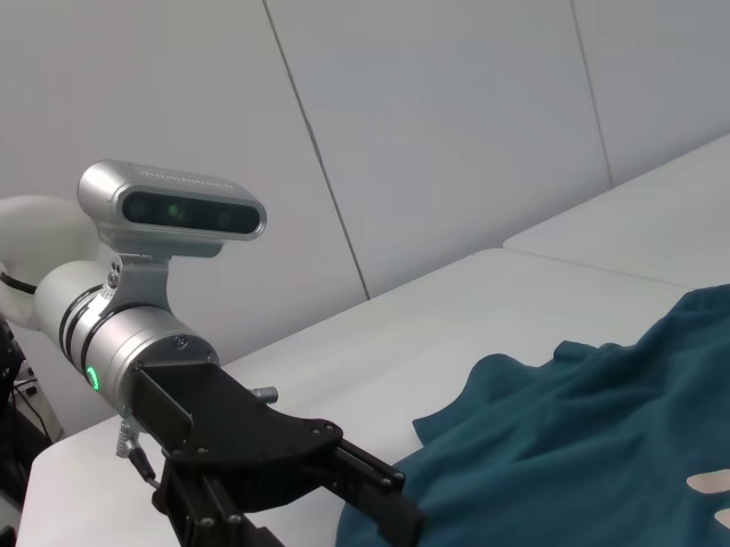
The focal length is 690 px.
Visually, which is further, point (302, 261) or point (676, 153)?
point (676, 153)

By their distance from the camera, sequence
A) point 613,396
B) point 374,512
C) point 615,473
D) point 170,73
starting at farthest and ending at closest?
point 170,73
point 613,396
point 615,473
point 374,512

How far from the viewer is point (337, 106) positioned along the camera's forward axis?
0.843 metres

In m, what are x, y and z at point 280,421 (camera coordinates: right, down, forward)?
(-0.043, 0.068, 0.324)

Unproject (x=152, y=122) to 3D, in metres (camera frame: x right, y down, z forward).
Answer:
(-0.244, -0.172, 0.776)

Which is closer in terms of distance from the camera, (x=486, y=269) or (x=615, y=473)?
(x=615, y=473)

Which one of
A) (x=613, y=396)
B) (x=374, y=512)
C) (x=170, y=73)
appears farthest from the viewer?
(x=170, y=73)

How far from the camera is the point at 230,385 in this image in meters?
0.352

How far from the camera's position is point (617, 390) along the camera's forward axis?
1.550ft

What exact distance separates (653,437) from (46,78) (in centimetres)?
67.3

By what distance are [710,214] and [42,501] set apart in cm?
71.6

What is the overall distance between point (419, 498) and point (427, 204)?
0.524m

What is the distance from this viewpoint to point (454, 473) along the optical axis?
444 millimetres

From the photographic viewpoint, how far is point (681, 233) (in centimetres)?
72.0

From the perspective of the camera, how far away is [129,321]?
377 mm

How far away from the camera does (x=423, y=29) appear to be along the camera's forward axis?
85.1 cm

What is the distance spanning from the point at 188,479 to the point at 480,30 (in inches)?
29.16

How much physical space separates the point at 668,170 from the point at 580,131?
0.433 feet

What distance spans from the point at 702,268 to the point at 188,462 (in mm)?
516

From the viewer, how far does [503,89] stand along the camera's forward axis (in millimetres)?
898

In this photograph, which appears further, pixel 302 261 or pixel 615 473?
pixel 302 261

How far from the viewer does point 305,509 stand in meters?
0.478

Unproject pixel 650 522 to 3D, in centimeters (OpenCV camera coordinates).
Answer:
(14.2, 12.6, 35.6)
